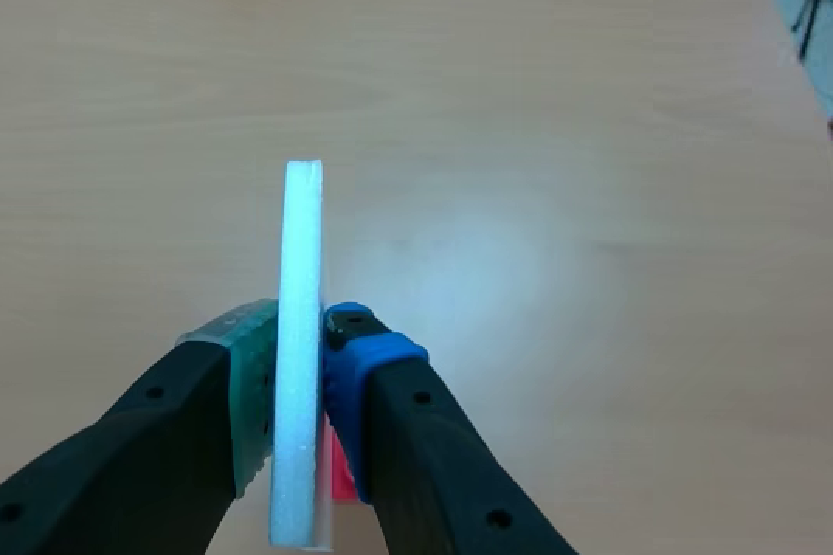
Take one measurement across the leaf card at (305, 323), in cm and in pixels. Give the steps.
True size ≈ 7.1 cm
Edges: (299, 547), (311, 160)
Size in pixels = √((311 − 299)² + (547 − 160)²) = 387 px
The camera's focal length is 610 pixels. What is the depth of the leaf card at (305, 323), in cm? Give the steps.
Distance = focal length × true size / size in pixels = 610 × 7.1 / 387 = 11.2 cm
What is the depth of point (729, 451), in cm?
22.5
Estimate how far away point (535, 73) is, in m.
0.306
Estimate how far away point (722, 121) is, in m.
0.299
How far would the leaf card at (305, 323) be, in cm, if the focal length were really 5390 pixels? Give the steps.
Distance = focal length × true size / size in pixels = 5390 × 7.1 / 387 = 98.9 cm
